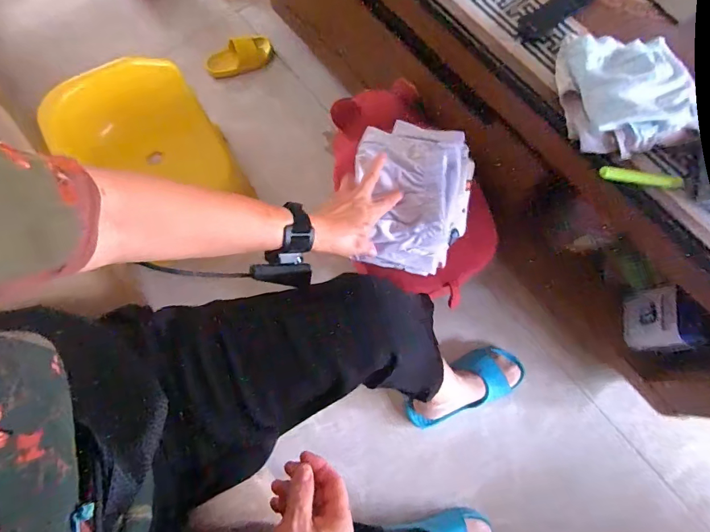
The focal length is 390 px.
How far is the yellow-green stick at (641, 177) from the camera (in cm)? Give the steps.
Edges: (598, 171), (683, 185)
Physical size ≈ 10.5 cm
Size in the image = √((683 - 598)² + (185 - 171)²) = 86 px
Distance from the camera = focal length · physical size / size in the image = 390 · 10.5 / 86 = 47.6 cm
